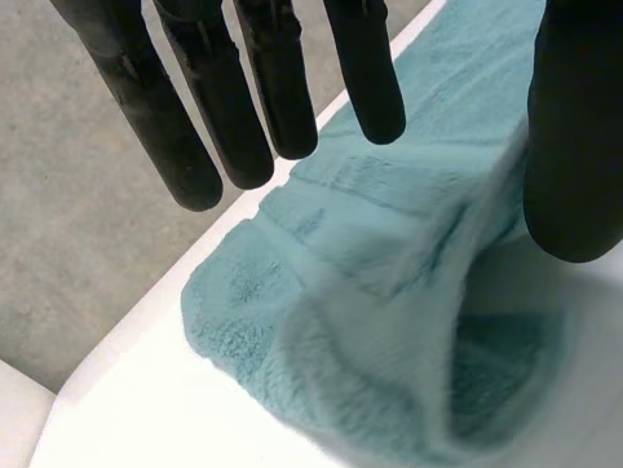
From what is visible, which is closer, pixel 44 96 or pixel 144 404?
pixel 144 404

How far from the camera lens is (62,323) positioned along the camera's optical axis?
1.961 ft

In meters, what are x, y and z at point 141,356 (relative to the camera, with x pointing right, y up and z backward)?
(-0.148, -0.107, -0.455)

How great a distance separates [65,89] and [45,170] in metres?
0.09

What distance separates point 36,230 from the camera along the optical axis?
574 millimetres

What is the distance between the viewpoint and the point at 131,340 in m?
0.52

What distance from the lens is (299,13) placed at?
60.6 cm

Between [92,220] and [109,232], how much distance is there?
2.2 centimetres

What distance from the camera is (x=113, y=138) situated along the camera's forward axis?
577 mm

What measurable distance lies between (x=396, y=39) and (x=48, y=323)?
533mm

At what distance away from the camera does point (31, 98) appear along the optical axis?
549mm

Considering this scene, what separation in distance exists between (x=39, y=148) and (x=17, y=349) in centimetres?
22.6

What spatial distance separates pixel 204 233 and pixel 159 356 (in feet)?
0.72

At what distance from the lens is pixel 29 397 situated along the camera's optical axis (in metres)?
0.55

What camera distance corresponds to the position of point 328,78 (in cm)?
62.9

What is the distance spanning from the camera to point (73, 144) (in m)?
0.57

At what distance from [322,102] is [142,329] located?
1.099ft

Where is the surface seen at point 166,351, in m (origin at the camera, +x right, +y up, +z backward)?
(-0.116, -0.094, -0.416)

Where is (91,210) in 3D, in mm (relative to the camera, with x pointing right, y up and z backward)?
(-245, 27, -585)

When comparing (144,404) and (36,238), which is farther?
(36,238)

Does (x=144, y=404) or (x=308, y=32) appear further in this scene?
(x=308, y=32)
